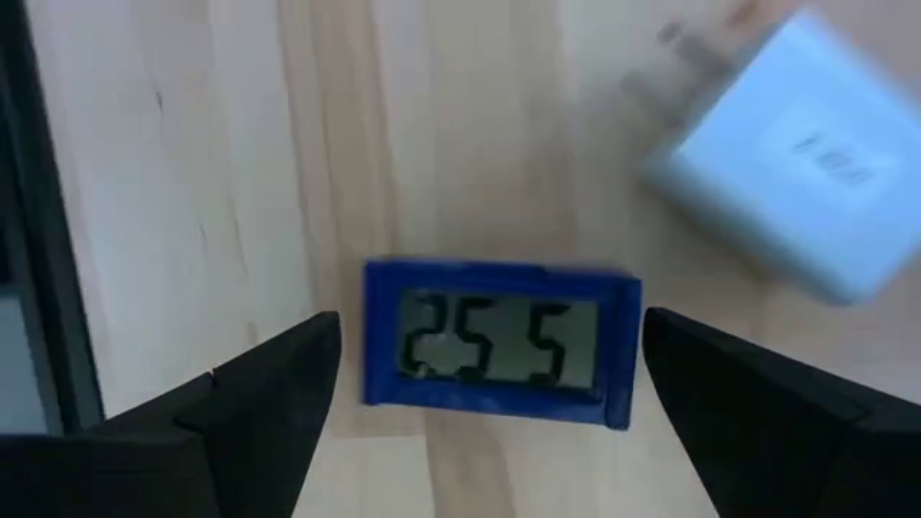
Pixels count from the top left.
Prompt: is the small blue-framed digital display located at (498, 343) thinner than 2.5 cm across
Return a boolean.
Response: false

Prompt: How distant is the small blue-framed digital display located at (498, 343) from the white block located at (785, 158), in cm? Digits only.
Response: 6.9

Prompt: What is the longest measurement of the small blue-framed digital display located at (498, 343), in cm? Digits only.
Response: 6.4

